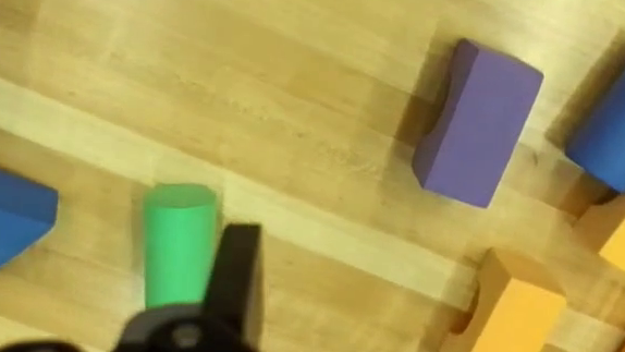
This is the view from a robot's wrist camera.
1. Is pixel (332, 288) or is the purple arch block at (478, 125) the farther one from the camera? Answer in a sentence.
When pixel (332, 288) and the purple arch block at (478, 125) are compared by camera distance, the farther is pixel (332, 288).
2. Need depth of the orange arch block at (510, 331) from the camera. Answer in a sentence.
The camera is separated from the orange arch block at (510, 331) by 43.2 cm.
3. Measure how far the purple arch block at (478, 125) and the green cylinder at (179, 246) are from each other. Answer in a sentence.
The vector from the purple arch block at (478, 125) to the green cylinder at (179, 246) has a length of 16.4 cm.
4. Please report the distance between the lens and the green cylinder at (179, 246). Answer in a sentence.
In this image, the depth of the green cylinder at (179, 246) is roughly 41.2 cm.
5. how far pixel (330, 326) from the orange arch block at (510, 331)
Answer in a sentence.
Pixel (330, 326) and the orange arch block at (510, 331) are 10.5 cm apart.
6. What's the distance between pixel (332, 288) and pixel (357, 278)? Tell me briefly.
Going straight from pixel (332, 288) to pixel (357, 278) covers 1.6 cm.
7. I'd like the distance from the camera to pixel (154, 9). Tell me briefly.
The camera is separated from pixel (154, 9) by 41.0 cm.
8. How far is pixel (458, 227) away from pixel (372, 296)? Answer in a sentence.
Measured point to point, pixel (458, 227) and pixel (372, 296) are 6.5 cm apart.
